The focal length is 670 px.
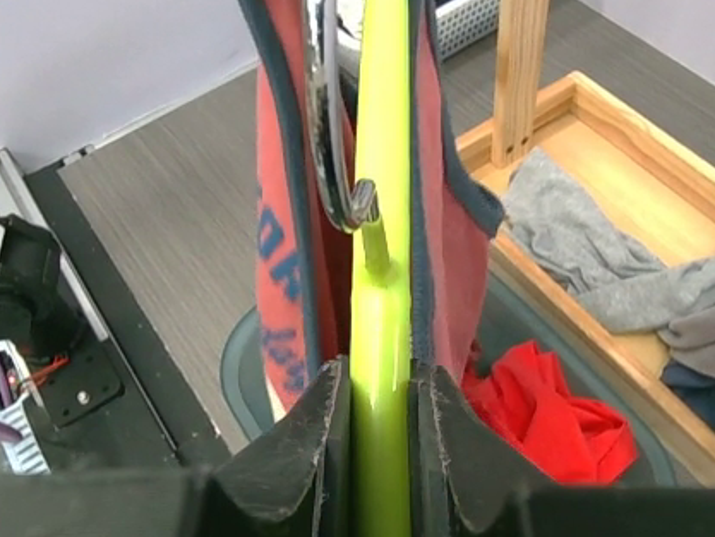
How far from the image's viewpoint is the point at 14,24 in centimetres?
78.6

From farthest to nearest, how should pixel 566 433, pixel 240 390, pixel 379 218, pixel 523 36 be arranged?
1. pixel 523 36
2. pixel 240 390
3. pixel 566 433
4. pixel 379 218

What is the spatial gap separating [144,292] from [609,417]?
0.484m

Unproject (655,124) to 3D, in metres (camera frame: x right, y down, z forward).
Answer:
(0.353, -0.170, 0.776)

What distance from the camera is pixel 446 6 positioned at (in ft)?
2.606

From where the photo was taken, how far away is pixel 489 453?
89mm

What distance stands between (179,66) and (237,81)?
0.088 meters

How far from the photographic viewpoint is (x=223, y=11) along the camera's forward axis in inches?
35.82

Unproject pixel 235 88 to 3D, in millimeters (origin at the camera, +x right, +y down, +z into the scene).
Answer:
(-157, -234, 895)

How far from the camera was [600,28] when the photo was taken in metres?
0.884

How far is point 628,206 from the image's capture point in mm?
702

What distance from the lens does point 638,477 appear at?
47.4 cm

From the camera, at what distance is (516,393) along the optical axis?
49.3cm

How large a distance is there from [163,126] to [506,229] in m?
0.461

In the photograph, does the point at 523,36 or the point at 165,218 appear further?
the point at 165,218

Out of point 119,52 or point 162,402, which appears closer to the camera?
point 162,402

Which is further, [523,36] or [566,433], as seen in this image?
[523,36]

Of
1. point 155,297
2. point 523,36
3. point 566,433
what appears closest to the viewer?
point 566,433

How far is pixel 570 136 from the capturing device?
30.27 inches

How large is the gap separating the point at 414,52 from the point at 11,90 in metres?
0.799

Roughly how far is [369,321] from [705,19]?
0.813 metres

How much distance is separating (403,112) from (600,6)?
87.1cm

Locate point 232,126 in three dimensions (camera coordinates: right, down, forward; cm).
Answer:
(-15.4, -17.6, 85.5)
